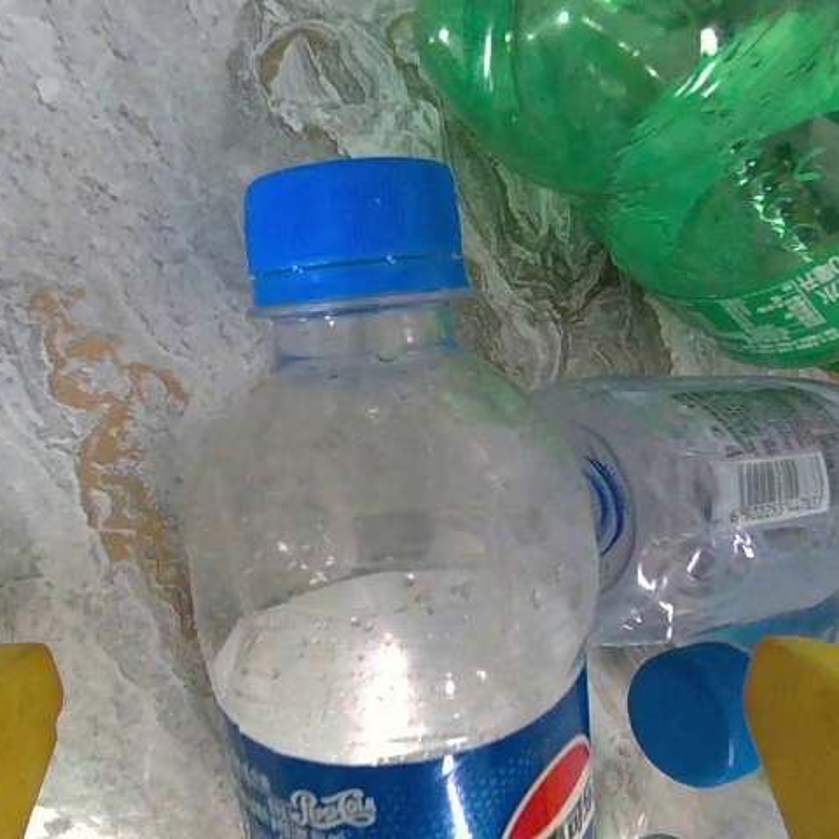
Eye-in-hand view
**In a y-up frame laid over the photo, is the y component of the offset vector from the blue-capped pepsi bottle located at (x=380, y=526) toward the green bottle located at (x=694, y=158) positive or negative?
A) negative
B) positive**
B

**Printed on a clear overhead transparency and flipped over, which side of the green bottle located at (x=694, y=158) would the blue-capped pepsi bottle located at (x=380, y=526) show up on, left or right?
A) right
B) left**
A

